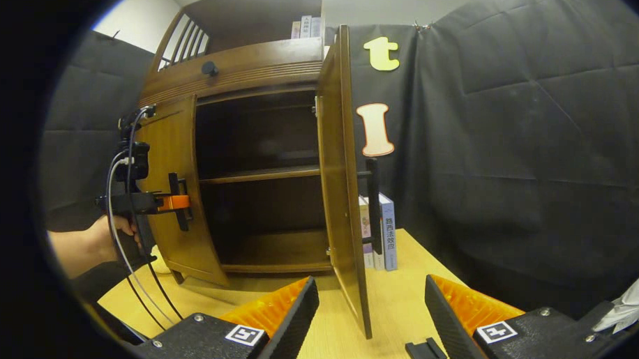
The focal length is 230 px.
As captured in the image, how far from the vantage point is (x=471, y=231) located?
667 millimetres

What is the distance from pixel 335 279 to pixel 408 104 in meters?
1.050

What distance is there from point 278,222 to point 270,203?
0.318ft

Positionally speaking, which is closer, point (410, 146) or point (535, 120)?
point (535, 120)

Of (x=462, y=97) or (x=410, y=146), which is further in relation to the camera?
(x=410, y=146)

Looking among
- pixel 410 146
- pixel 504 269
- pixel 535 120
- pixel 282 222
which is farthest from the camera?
pixel 410 146

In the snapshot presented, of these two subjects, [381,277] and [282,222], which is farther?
[282,222]

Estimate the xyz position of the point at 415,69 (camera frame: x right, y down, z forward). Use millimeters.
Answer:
(516, -732, 1060)

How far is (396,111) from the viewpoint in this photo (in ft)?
3.665

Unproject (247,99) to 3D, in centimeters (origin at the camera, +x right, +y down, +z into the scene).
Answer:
(-19.9, -23.2, 53.5)

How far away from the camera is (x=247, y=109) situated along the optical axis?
0.670 meters

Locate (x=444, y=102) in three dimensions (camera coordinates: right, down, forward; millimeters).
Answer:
(529, -389, 812)

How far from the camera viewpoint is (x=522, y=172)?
1.485ft

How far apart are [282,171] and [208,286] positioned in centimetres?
53.1

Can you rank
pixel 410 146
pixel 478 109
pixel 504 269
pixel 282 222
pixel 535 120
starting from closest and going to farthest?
pixel 535 120 → pixel 504 269 → pixel 478 109 → pixel 282 222 → pixel 410 146

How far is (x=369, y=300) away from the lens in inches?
19.79

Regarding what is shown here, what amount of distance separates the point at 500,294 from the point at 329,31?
1.794m

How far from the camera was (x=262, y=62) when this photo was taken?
0.481m

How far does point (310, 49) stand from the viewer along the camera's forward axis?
47.4 centimetres

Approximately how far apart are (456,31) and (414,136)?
0.683m

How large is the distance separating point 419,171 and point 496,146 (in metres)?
0.527

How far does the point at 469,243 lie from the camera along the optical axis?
0.678 metres

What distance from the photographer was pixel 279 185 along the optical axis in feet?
2.882
